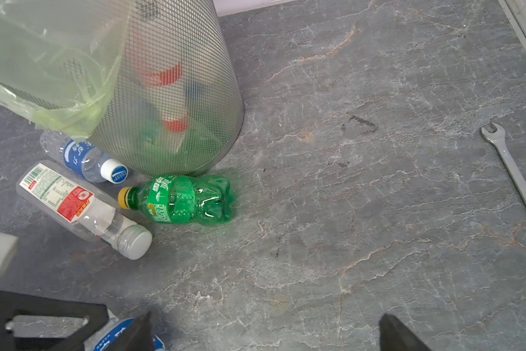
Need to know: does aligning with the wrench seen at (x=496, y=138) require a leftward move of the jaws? No.
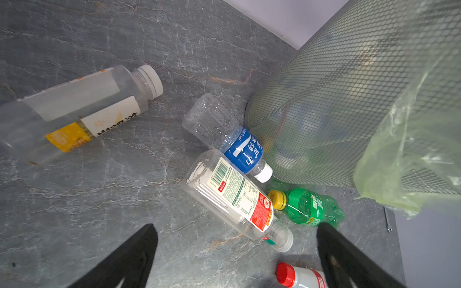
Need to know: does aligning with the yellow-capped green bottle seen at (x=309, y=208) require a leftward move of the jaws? No.
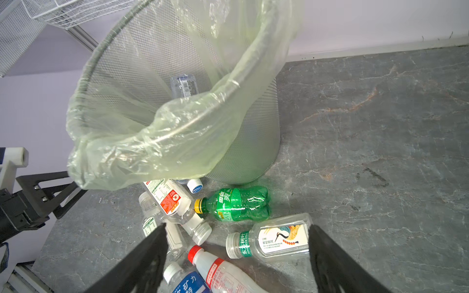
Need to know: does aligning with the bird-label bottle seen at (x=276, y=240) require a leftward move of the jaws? No.
